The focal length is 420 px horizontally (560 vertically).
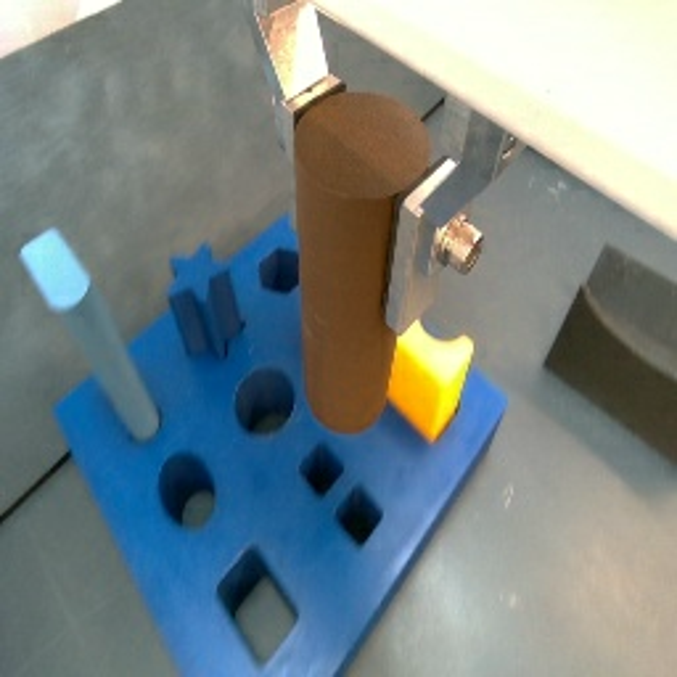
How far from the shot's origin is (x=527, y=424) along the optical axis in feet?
1.09

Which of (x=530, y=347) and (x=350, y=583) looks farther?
(x=530, y=347)

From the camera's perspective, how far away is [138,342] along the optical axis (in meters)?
0.32

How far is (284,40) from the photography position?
0.13 meters

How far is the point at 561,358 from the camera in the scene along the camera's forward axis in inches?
13.35

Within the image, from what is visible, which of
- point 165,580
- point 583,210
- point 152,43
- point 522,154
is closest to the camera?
point 165,580

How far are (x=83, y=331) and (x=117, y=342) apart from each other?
0.02m

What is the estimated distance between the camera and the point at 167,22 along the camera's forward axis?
14.29 inches

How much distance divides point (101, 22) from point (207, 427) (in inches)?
10.44

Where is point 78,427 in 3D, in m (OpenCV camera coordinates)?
(-0.174, 0.044, 0.284)

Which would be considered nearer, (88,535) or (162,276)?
(88,535)

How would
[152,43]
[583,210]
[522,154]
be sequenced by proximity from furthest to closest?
[522,154] → [583,210] → [152,43]

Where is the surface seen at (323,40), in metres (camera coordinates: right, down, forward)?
(-0.007, -0.248, 0.452)

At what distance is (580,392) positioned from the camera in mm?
342

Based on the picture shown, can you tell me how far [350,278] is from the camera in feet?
0.44

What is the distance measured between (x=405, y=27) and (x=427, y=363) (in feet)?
0.58

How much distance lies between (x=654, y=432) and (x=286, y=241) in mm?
312

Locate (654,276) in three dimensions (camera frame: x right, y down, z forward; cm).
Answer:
(28.1, -4.2, 35.6)

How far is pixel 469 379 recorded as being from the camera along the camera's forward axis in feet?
0.96

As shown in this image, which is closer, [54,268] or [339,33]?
[54,268]

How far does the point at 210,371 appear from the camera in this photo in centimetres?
30.2

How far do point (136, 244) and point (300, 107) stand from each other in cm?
26.8

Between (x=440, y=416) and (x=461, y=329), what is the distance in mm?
139
